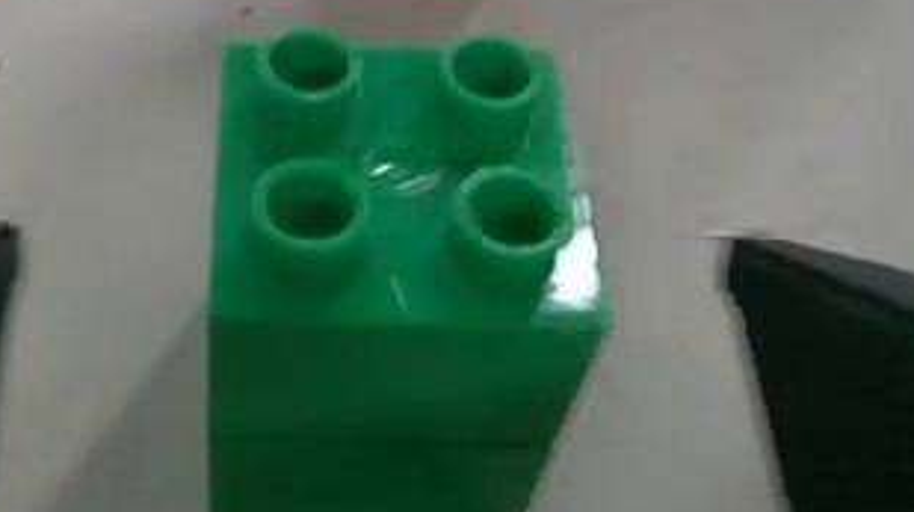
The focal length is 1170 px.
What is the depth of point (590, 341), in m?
0.093
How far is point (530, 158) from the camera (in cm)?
10.2
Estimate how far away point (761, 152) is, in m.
0.161
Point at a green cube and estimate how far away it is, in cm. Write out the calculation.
Location: (406, 309)
Edge pixels: (214, 277), (605, 283)
Size in the image = sqrt((605 - 214)^2 + (283 - 277)^2) = 391 px
True size: about 3.2 cm
Distance = focal length * true size / size in the image = 1170 * 3.2 / 391 = 9.6 cm
